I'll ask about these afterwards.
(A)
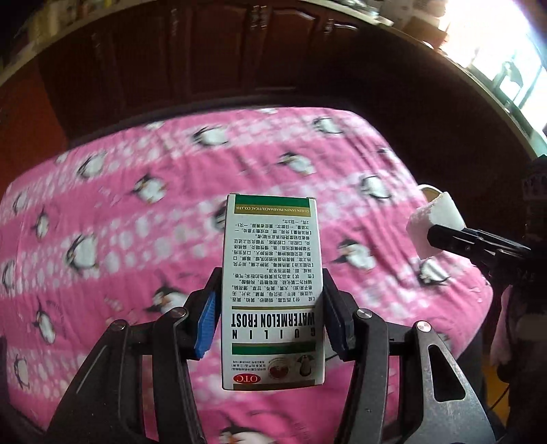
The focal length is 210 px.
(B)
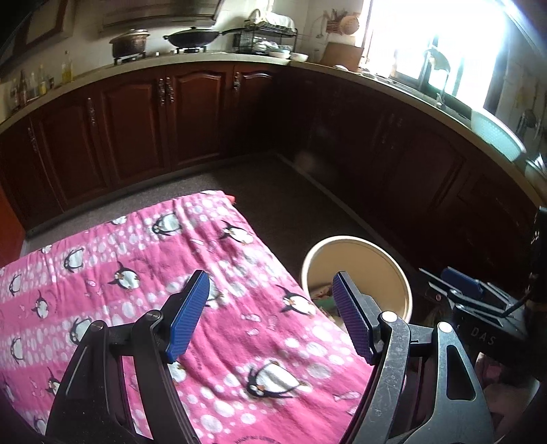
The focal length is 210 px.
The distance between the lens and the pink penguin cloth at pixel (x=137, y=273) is 0.255m.
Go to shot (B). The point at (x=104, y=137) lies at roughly 0.791m from the camera.
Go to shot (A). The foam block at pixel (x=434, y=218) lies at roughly 0.143m from the camera.
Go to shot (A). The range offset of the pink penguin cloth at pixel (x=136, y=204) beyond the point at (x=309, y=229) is 0.097m.
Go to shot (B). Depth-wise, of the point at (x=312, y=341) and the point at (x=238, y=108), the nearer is the point at (x=312, y=341).
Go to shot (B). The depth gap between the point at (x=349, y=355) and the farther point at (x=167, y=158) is 0.954m.
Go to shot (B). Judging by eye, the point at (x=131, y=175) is 1.050m from the camera.
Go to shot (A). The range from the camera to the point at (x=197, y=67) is 0.853m.
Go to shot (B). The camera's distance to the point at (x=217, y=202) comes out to 0.384m.
